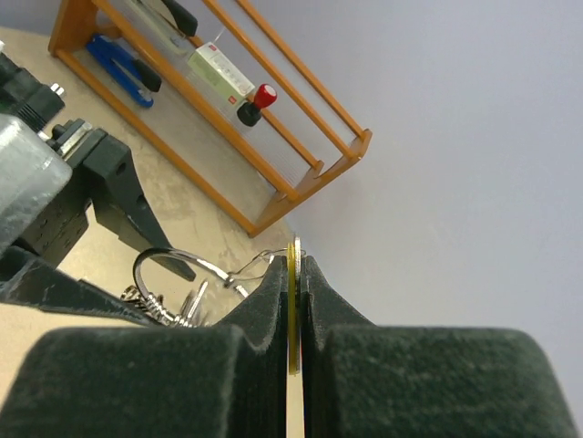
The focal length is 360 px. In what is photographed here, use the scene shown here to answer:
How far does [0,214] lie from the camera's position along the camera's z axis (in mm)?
106

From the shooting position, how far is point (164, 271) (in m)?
0.584

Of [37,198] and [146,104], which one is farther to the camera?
[146,104]

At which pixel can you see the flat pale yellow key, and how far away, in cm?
[291, 301], 9.8 cm

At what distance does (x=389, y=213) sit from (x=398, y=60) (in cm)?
29.1

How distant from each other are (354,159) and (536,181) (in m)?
0.297

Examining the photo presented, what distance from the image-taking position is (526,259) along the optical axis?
1.952ft

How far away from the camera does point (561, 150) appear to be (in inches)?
21.41

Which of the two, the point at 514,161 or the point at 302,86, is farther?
the point at 302,86

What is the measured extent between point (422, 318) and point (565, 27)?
1.760 ft

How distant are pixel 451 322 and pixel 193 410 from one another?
2.449 ft

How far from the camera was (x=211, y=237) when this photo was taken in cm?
68.2

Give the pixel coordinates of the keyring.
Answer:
(166, 258)

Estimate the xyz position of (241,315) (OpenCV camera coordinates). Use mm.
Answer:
(-13, 22, 85)

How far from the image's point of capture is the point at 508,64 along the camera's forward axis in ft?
1.858

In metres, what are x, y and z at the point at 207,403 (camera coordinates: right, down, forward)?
(-0.008, 0.015, 0.030)

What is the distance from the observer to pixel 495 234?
61.7 centimetres

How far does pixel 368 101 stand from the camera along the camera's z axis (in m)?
0.712

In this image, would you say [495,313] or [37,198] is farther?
[495,313]
